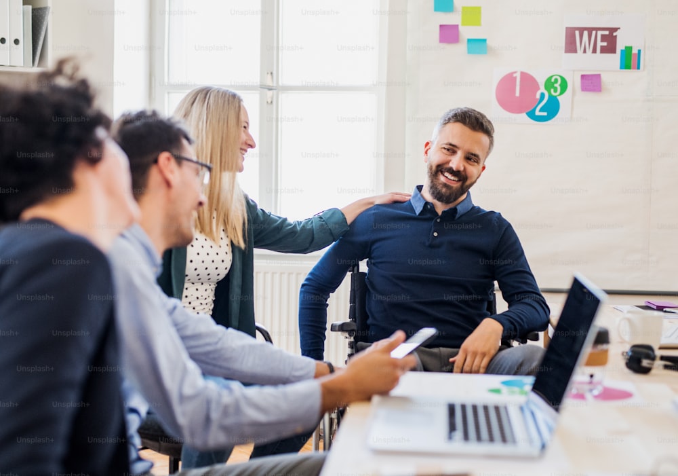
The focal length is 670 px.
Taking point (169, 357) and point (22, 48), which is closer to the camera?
point (169, 357)

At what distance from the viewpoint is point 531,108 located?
10.7 ft

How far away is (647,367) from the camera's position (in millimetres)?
1500

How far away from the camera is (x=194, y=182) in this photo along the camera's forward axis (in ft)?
4.47

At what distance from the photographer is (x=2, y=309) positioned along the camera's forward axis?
0.74m

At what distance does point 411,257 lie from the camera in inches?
94.4

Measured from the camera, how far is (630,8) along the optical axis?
3.20 meters

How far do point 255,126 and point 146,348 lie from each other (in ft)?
8.95

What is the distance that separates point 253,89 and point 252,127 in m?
0.21

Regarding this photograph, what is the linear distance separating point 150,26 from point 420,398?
3.06 metres

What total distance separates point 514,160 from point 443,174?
0.99 m

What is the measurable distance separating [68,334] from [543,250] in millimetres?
2869

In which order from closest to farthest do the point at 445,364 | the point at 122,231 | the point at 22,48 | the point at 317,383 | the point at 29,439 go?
the point at 29,439
the point at 122,231
the point at 317,383
the point at 445,364
the point at 22,48

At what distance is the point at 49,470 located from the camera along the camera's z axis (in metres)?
0.73

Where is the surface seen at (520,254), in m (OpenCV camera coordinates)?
(0.65, 0.06, 2.39)

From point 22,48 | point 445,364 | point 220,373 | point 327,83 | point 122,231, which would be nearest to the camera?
point 122,231

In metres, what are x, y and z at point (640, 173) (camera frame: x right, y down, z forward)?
(1.46, -0.31, 3.25)

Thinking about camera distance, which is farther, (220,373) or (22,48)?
(22,48)

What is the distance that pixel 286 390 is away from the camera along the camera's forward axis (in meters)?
1.21

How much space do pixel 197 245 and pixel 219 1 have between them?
6.62ft

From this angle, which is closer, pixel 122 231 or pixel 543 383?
pixel 122 231

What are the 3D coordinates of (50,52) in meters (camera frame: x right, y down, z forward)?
(-1.32, -0.85, 3.07)

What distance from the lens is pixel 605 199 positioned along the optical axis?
129 inches
